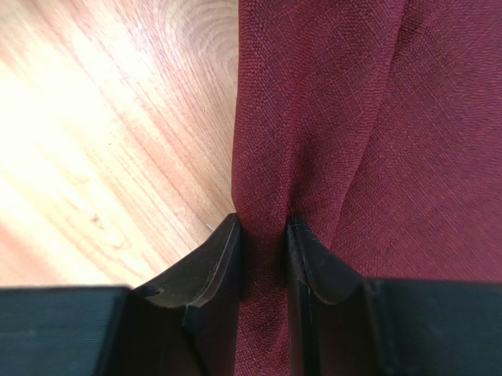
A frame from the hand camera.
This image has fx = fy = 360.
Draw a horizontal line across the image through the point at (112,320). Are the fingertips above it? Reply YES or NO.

YES

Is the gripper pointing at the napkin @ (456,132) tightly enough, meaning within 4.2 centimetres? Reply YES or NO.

NO

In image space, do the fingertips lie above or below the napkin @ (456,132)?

below

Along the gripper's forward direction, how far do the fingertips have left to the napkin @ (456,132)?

1.1 inches

